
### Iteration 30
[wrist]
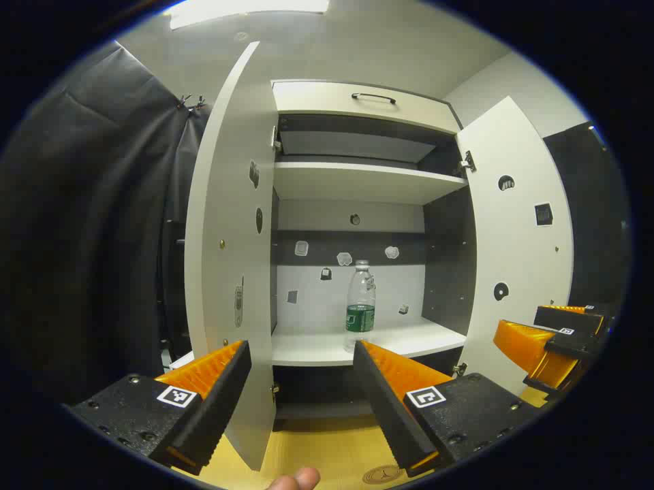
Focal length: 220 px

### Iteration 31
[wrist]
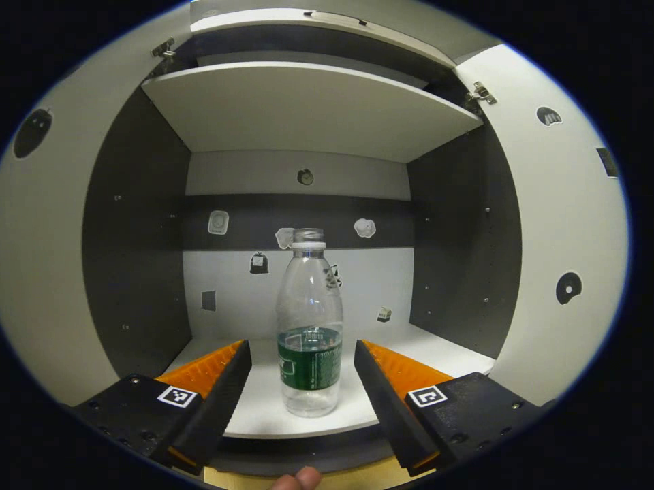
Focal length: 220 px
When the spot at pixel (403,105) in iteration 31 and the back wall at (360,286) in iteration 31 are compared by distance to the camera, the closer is the spot at pixel (403,105) in iteration 31.

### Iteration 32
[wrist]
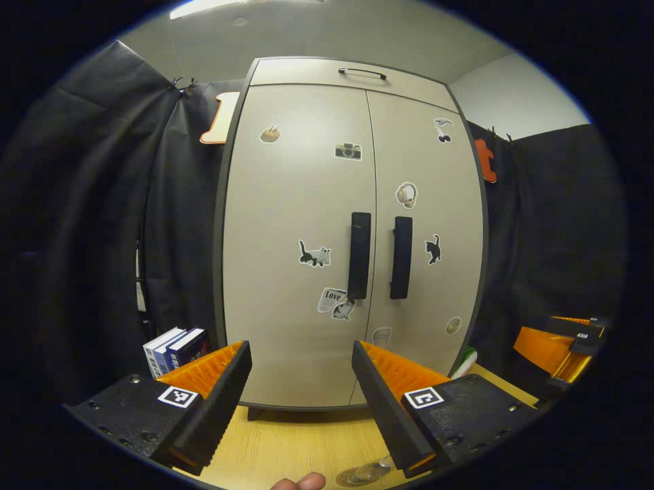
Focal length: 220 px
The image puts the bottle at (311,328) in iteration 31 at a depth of 16.7 cm.
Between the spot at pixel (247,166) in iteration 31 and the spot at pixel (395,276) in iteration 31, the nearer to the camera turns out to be the spot at pixel (247,166) in iteration 31.
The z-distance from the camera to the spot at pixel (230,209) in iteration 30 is 17.9 cm.
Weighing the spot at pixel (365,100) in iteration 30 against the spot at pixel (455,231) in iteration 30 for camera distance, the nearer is the spot at pixel (365,100) in iteration 30.
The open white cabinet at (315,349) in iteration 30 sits 45.7 cm from the camera.
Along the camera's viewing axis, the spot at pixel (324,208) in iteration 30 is 68.1 cm out.
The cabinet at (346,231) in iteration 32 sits 35.3 cm from the camera.
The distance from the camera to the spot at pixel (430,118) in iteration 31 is 27.0 cm.
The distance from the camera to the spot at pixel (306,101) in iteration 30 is 41.2 cm.
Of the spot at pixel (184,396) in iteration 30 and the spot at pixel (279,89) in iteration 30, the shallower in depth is the spot at pixel (184,396) in iteration 30.
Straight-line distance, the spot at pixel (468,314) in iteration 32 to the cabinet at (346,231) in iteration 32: 35.6 cm.
